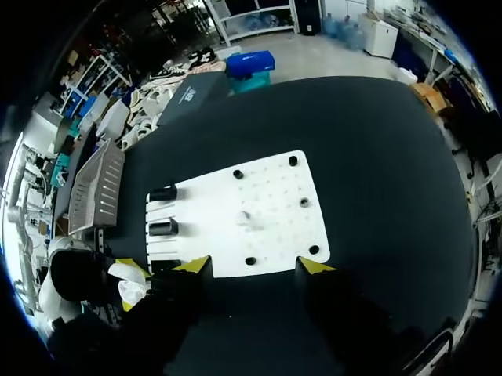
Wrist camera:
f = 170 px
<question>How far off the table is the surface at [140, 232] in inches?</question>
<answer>0.0</answer>
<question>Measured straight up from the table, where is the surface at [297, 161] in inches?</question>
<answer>0.6</answer>
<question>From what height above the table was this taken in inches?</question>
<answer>8.6</answer>
